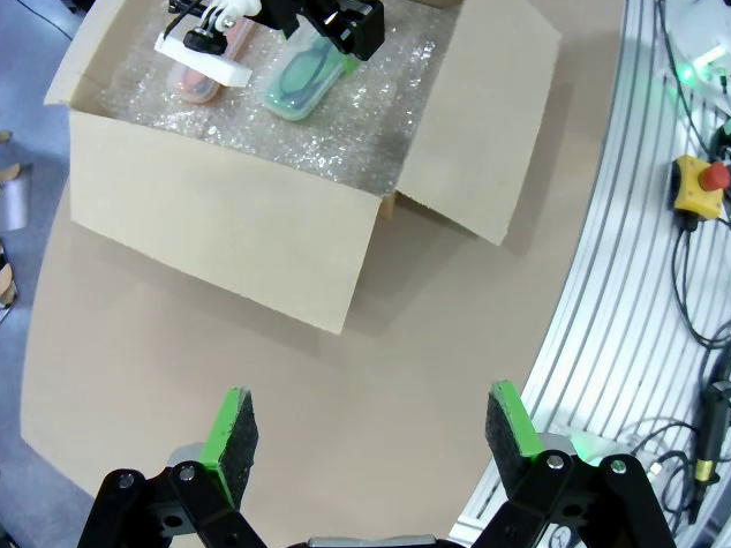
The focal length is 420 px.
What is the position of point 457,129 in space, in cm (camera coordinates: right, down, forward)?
(7.2, -11.3, 30.9)

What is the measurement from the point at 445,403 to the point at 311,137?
29.8cm

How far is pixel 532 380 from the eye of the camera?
52.6 cm

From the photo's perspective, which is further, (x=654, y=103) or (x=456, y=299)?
(x=654, y=103)

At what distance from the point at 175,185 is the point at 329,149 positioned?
6.03 inches

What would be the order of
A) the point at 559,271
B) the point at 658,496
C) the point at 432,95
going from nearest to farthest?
the point at 432,95, the point at 559,271, the point at 658,496

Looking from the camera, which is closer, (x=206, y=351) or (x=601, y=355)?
(x=206, y=351)

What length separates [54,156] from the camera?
1358mm

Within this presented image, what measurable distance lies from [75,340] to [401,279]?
40.9 cm

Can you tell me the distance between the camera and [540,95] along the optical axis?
35.0 centimetres

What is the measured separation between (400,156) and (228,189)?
0.549 ft

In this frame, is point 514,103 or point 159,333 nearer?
point 514,103

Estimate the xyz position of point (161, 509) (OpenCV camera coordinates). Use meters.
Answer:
(-0.051, 0.059, 0.084)

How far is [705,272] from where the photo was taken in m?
0.518

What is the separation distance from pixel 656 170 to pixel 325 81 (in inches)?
20.41

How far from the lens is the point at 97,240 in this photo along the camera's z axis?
1.418 feet

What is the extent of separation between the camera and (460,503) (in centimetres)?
39.3

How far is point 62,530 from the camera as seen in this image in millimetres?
1182

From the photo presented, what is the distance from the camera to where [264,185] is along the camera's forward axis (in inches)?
12.62

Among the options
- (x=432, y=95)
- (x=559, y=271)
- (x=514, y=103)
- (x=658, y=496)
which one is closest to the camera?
(x=432, y=95)

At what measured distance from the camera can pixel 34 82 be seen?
1.389 m

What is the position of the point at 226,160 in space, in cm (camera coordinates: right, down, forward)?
(-11.2, -9.2, 31.8)

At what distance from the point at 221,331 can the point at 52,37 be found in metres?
2.090
